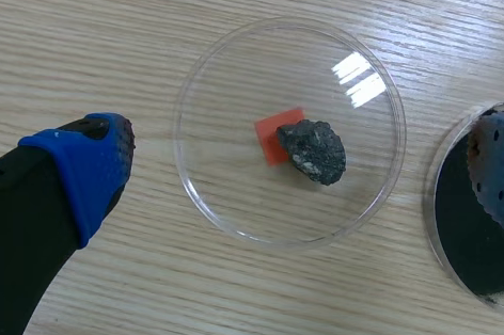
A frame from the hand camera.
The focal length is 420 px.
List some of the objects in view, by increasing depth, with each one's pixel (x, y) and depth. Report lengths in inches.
1. dark gray rock: [314, 148]; 6.4 in
2. red paper square: [266, 129]; 7.1 in
3. clear petri dish: [261, 69]; 7.1 in

